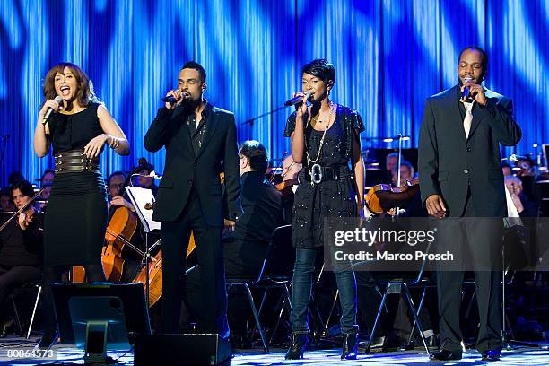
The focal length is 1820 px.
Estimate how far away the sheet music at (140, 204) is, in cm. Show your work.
Opposite edges: (136, 186), (157, 230)
Physical size ≈ 30.5 cm
Size in the image = √((157 − 136)² + (230 − 186)²) = 49 px
Distance from the camera = focal length × physical size / size in the image = 1820 × 30.5 / 49 = 1132.9 cm
